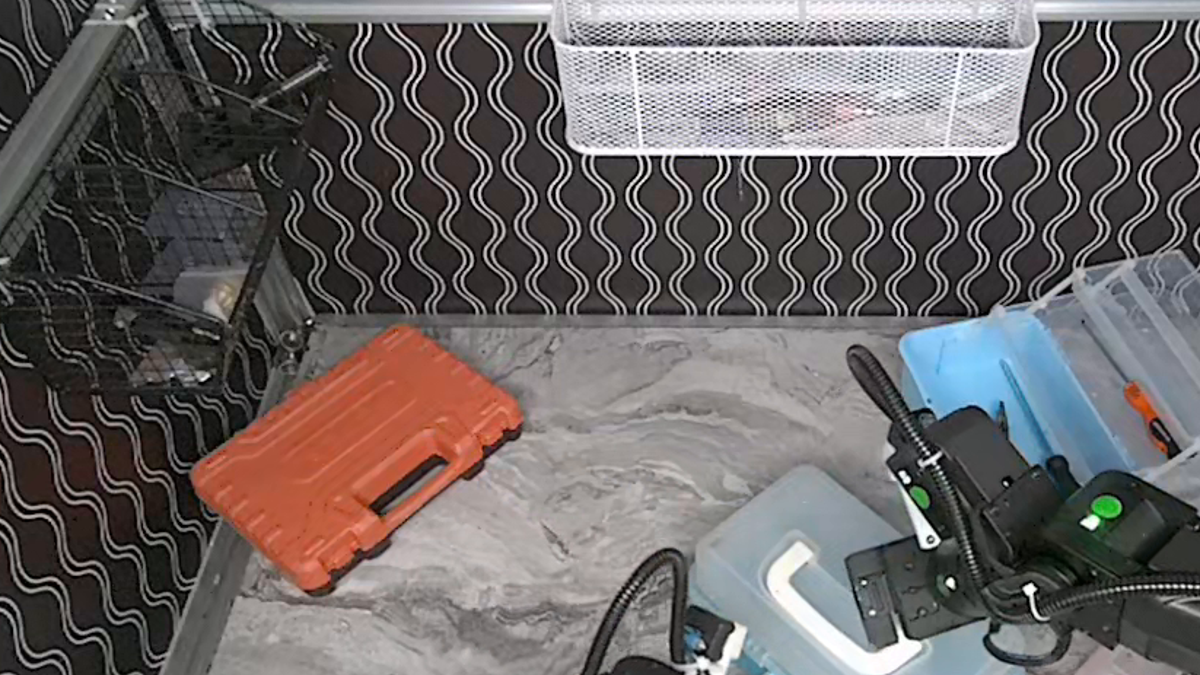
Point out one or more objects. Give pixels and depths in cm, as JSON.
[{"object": "black wire basket", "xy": [156, 277], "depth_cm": 86.1}, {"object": "orange screwdriver in tray", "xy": [1140, 400], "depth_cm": 102.8}, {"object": "red plastic tool case", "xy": [350, 462], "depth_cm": 104.0}]
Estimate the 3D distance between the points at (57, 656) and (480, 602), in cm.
33.0
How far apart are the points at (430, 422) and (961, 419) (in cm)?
62.9
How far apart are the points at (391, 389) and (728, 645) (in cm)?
52.0
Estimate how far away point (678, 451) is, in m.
1.11
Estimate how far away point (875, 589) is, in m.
0.73
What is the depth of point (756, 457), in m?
1.11
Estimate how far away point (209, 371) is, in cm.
78.0
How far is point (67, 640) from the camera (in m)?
0.87
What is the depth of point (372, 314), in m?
1.26
